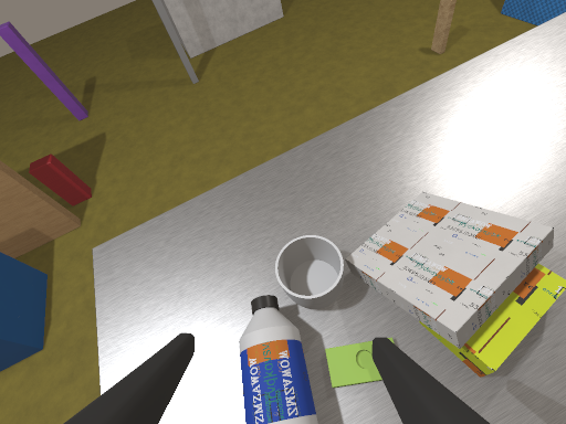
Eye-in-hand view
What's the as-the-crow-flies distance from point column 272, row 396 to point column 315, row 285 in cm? 13.9 centimeters
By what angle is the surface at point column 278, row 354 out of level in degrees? 22°
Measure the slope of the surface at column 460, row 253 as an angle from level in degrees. 24°
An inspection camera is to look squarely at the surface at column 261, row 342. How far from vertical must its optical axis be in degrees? 3°
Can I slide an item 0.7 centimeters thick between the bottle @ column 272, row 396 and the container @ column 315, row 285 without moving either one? Yes
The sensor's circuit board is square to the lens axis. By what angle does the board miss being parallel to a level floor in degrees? 37°
